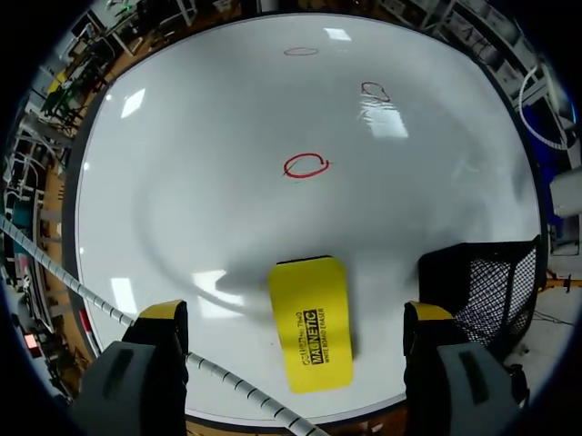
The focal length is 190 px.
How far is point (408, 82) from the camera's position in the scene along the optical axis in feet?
0.527

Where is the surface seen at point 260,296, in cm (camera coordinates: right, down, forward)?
(-2.7, 5.8, 13.9)

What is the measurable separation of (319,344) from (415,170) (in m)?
0.167

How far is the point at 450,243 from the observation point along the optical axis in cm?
14.2

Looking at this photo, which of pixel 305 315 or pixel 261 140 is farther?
pixel 261 140

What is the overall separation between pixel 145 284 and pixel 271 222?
0.475ft

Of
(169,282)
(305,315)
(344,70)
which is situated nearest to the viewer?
(305,315)

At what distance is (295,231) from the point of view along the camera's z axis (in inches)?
5.68

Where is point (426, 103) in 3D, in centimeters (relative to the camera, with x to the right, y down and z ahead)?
(15.8, -14.4, 15.8)

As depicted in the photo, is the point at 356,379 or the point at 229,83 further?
the point at 229,83

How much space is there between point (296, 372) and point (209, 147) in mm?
199

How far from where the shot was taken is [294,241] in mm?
143

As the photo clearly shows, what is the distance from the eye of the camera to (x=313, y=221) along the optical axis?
0.145m

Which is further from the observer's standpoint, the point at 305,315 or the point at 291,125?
the point at 291,125

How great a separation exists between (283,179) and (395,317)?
6.00 inches

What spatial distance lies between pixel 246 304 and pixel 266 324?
0.075 feet

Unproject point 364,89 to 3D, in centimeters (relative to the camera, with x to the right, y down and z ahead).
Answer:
(7.3, -14.1, 15.8)

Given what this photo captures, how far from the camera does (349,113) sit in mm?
154

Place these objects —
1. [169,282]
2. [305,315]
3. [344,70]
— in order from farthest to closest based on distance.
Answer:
[344,70], [169,282], [305,315]

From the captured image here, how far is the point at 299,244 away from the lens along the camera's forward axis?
0.143m

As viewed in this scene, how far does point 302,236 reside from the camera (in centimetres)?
14.4

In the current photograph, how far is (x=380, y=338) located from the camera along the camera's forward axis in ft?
0.442

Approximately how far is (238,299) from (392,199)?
0.493ft
